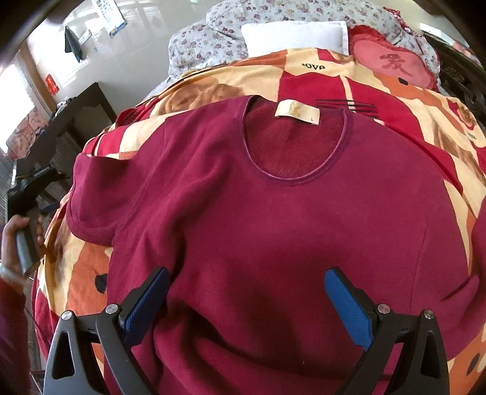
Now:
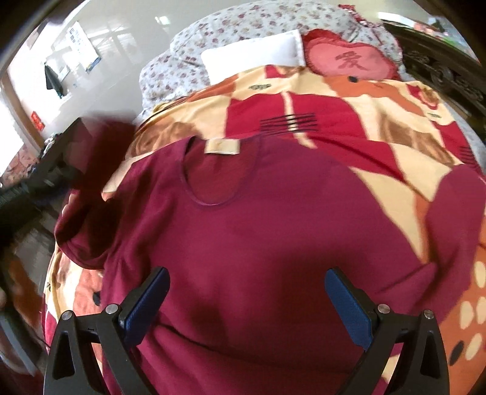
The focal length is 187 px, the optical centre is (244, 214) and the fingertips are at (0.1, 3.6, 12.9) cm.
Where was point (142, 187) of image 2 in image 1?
[178, 148]
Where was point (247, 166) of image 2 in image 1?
[331, 140]
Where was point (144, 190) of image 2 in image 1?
[180, 151]
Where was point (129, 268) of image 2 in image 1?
[155, 250]
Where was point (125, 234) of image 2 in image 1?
[149, 203]
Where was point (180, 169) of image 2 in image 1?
[240, 129]
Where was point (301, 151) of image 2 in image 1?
[391, 138]
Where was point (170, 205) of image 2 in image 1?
[222, 172]
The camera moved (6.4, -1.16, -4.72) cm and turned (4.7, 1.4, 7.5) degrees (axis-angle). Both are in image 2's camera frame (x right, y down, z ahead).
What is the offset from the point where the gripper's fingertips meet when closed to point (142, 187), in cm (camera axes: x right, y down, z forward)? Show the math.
Match in image 1: (178, 148)
Lens distortion: too large to triangulate
Estimated depth: about 25.2 cm
Right of the camera: about -15.5 cm
Down from the camera: about -4.0 cm
Offset = (right, down, depth) - fingertips = (-15.5, -4.0, 25.2) - (0.1, 3.6, 12.9) = (-15.6, -7.6, 12.3) cm
If I closed now, would that point be between the fingertips? no
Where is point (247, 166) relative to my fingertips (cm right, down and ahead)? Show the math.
Match in image 1: (331, 140)
Lens distortion: too large to triangulate
Estimated depth: about 20.2 cm
Right of the camera = (x - centre x) * depth / focal length = (247 - 244) * 20.2 / 187 = 0.3 cm
Down from the camera = (y - centre y) * depth / focal length = (166 - 214) * 20.2 / 187 = -5.2 cm
Offset = (right, down, depth) - fingertips = (0.3, -5.2, 20.2) - (0.1, 3.6, 12.9) = (0.2, -8.8, 7.3) cm
If I closed now, would that point be between the fingertips? no
